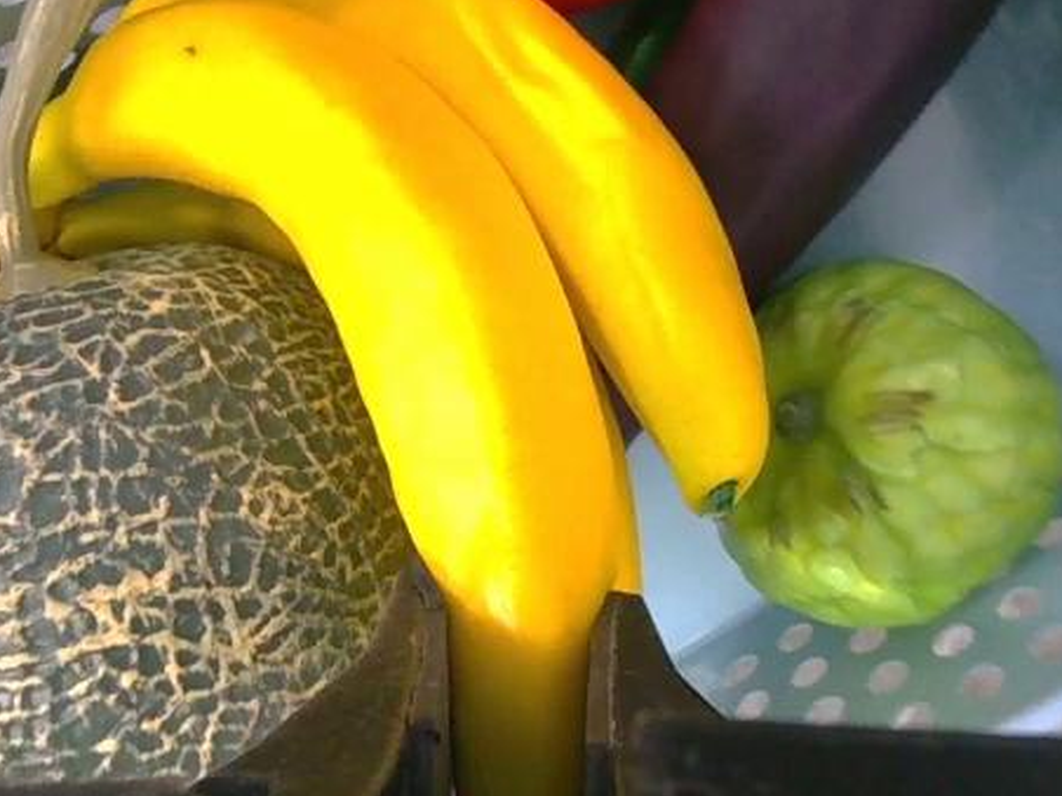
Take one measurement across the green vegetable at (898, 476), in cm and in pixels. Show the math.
Physical size ~ 6.6 cm
Edge pixels: (874, 625), (933, 271)
Apparent size = sqrt((933 - 874)**2 + (625 - 271)**2) = 359 px
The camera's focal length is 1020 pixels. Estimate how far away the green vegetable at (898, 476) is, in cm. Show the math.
Distance from the camera = focal length * physical size / apparent size = 1020 * 6.6 / 359 = 18.8 cm
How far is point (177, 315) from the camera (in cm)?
14.7
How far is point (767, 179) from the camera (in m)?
0.19
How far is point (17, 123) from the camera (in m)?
0.16
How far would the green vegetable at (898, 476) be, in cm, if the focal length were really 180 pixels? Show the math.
Distance from the camera = focal length * physical size / apparent size = 180 * 6.6 / 359 = 3.3 cm
